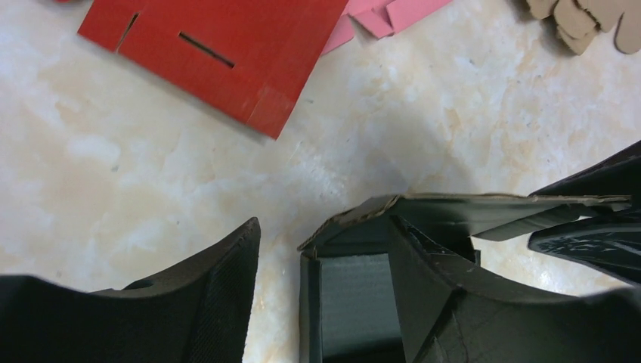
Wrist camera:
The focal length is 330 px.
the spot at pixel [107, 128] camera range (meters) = 0.19
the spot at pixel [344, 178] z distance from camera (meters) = 0.24
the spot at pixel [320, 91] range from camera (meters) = 0.24
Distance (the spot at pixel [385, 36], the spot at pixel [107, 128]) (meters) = 0.21
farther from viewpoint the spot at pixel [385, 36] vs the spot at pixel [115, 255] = spot at pixel [385, 36]
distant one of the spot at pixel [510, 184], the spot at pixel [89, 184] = spot at pixel [510, 184]
